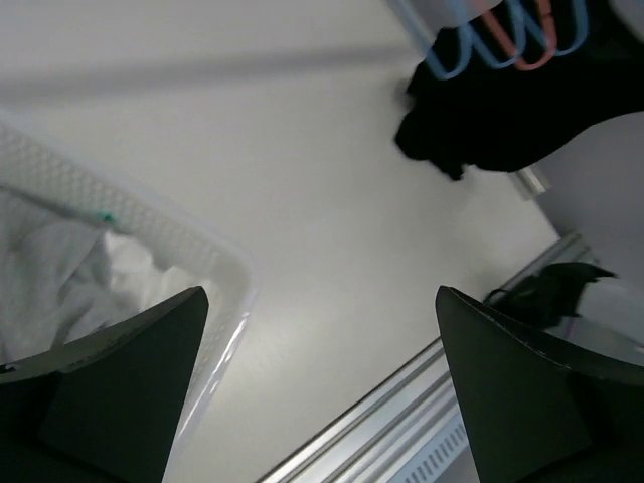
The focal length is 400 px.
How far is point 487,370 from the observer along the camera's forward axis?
0.10 meters

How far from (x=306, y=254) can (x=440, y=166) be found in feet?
1.05

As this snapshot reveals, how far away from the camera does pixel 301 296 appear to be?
0.50 metres

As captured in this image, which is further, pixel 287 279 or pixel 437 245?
pixel 437 245

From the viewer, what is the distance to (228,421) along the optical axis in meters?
0.41

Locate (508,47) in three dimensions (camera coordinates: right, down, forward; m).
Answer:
(0.254, -0.276, 0.539)

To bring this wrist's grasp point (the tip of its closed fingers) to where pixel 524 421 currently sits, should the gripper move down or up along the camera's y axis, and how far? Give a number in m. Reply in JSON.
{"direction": "down", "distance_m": 0.020}

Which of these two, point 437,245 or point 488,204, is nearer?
point 437,245

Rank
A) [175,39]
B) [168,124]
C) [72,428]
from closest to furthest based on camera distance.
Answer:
[72,428]
[168,124]
[175,39]

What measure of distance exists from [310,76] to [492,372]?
0.64 metres

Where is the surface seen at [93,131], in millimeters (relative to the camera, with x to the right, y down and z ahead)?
(-278, -140, 470)

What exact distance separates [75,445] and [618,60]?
60.5 centimetres

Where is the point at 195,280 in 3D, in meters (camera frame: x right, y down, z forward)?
(-0.130, 0.033, 0.397)

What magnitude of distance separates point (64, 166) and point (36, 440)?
0.36 m

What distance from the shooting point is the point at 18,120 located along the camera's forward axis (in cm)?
34.4

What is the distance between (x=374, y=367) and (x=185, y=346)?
410 millimetres

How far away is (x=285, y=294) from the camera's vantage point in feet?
1.62

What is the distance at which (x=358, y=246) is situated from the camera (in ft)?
1.85

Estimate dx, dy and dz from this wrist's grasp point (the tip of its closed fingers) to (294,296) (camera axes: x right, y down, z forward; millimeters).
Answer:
(-36, 44, 347)

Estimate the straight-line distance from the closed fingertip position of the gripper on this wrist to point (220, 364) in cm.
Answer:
22.1

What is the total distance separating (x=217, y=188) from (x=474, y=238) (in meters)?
0.43

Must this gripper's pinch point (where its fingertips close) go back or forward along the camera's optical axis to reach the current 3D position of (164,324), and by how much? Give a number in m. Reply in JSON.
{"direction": "back", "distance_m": 0.039}

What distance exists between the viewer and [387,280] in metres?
0.56

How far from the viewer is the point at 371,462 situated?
17.90 inches

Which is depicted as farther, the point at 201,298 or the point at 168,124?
the point at 168,124

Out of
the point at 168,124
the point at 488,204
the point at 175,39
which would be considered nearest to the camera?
the point at 168,124

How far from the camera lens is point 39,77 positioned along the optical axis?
18.44 inches
